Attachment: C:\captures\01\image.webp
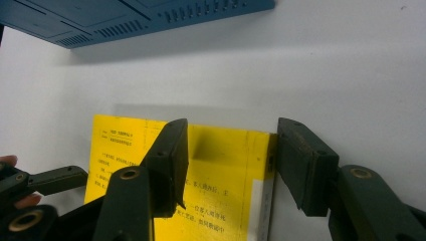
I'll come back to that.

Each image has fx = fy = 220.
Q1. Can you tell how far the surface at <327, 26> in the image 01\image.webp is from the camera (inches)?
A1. around 4.1 inches

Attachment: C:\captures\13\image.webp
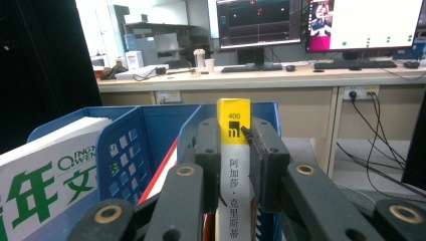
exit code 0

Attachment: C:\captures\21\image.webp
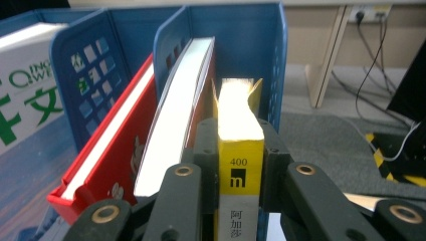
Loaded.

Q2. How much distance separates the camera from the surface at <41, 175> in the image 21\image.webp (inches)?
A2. around 8.4 inches

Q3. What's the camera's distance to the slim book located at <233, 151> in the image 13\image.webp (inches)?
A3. around 4.0 inches

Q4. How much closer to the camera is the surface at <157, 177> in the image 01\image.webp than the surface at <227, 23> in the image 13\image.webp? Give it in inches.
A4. 62.3 inches

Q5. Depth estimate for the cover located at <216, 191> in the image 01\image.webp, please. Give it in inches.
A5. around 3.6 inches

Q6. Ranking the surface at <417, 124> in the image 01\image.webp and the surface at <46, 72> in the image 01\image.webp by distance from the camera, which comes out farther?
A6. the surface at <46, 72> in the image 01\image.webp

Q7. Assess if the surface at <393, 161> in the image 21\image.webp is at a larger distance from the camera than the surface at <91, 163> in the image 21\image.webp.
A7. yes

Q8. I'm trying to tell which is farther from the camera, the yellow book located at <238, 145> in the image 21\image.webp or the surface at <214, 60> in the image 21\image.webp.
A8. the surface at <214, 60> in the image 21\image.webp

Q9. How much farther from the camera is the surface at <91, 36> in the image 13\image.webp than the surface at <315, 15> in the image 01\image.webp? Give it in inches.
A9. 155.1 inches

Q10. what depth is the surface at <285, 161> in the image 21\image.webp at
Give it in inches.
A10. around 3.0 inches

